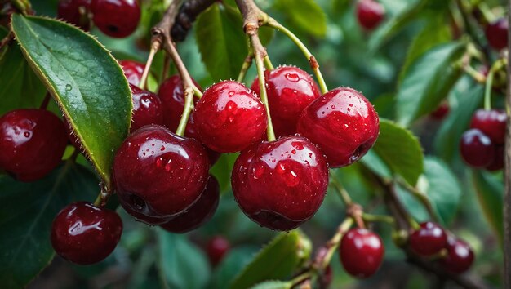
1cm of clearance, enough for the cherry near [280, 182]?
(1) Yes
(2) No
2
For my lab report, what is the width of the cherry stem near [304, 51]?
0.2cm
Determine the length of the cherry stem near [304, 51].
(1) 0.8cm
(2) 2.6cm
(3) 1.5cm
2
